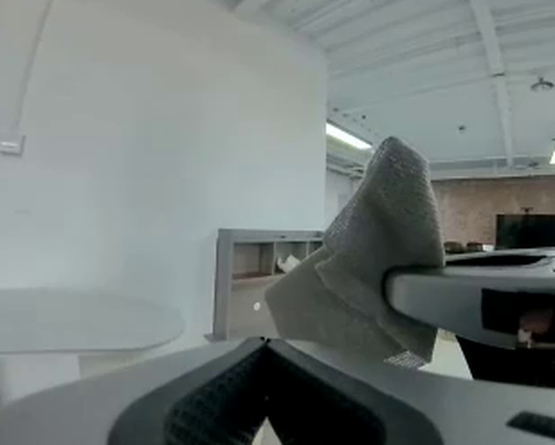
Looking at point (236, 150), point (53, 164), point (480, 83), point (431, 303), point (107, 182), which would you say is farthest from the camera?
point (480, 83)

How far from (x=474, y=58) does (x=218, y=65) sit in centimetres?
220.0

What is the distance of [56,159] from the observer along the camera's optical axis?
916 mm

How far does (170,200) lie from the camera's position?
4.232 feet

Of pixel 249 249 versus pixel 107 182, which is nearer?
pixel 107 182

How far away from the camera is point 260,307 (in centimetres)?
173.5

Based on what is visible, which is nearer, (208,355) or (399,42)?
(208,355)

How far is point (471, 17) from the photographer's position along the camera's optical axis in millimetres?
1438

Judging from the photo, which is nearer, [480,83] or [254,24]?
[254,24]

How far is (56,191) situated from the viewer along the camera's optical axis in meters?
0.93

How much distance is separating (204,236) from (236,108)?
787 millimetres

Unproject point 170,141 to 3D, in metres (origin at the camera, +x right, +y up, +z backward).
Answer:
(-0.538, 0.407, -1.272)

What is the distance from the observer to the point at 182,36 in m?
1.26

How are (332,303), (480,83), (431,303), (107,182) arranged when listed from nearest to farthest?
(431,303)
(332,303)
(107,182)
(480,83)

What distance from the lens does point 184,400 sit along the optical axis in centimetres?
6.4

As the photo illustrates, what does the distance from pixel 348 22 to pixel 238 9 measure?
87.3cm

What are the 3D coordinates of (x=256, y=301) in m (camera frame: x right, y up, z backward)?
(-0.131, -0.511, -1.715)

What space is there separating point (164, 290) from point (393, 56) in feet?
8.49

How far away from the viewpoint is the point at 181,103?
1.29 meters

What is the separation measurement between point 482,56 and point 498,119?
149.3cm

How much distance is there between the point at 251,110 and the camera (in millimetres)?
1621

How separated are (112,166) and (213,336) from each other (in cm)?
104.8

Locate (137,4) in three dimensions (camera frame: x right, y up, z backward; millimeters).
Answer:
(-719, 1133, -1068)
